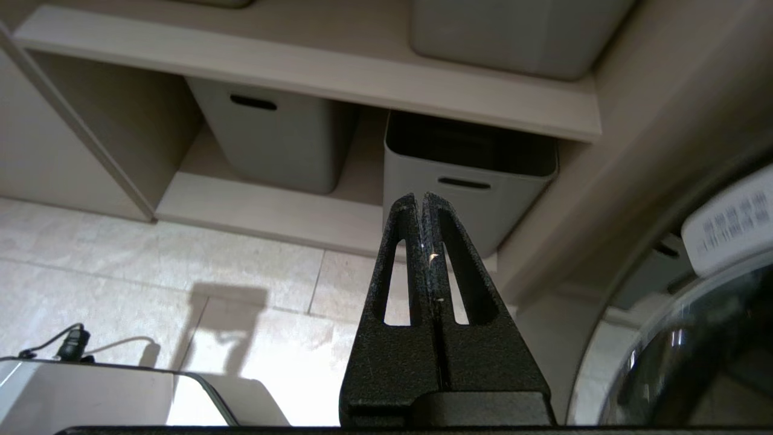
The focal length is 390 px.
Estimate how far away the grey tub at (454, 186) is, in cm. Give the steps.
Physical size ≈ 23.7 cm
Edge pixels: (383, 174), (536, 200)
Apparent size = sqrt((536 - 383)^2 + (200 - 174)^2) = 155 px
Distance = focal length * physical size / apparent size = 390 * 23.7 / 155 = 59.6 cm
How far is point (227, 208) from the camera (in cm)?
83.1
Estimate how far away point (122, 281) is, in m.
0.772
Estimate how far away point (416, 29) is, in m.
0.474
